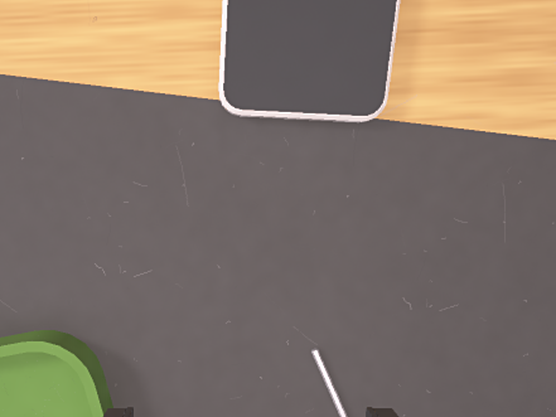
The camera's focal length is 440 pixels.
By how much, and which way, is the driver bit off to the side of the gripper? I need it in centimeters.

Right 5.3 cm.

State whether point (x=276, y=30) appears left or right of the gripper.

Right.

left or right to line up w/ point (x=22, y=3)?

Left.

